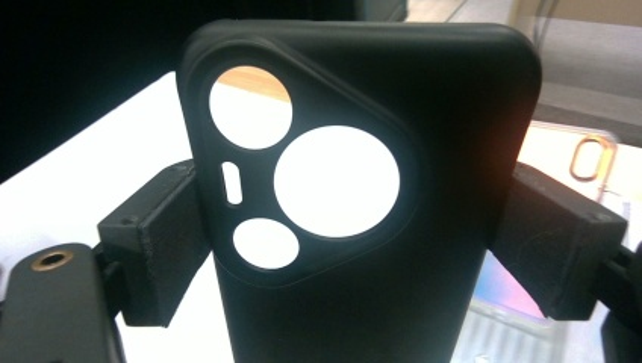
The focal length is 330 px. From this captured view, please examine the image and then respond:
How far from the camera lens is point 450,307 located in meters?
0.091

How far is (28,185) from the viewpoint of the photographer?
0.455 m

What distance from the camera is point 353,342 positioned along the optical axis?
0.313ft

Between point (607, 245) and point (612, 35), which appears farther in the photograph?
point (612, 35)

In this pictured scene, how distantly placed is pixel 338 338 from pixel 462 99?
0.072 m

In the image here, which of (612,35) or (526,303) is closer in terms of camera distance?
(526,303)

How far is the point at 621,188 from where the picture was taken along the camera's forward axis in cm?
32.2

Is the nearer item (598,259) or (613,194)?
(598,259)

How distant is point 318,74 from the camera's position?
0.229 feet

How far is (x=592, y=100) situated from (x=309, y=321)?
1814 mm

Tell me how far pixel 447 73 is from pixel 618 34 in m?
2.328

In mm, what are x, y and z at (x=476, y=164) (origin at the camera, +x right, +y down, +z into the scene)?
(36, -4, 75)

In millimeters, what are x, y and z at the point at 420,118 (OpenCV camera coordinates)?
(22, -14, 71)

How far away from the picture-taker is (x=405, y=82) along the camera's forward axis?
68mm

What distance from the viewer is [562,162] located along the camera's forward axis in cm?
36.2

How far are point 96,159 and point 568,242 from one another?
0.548 m

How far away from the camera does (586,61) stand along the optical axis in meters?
1.592
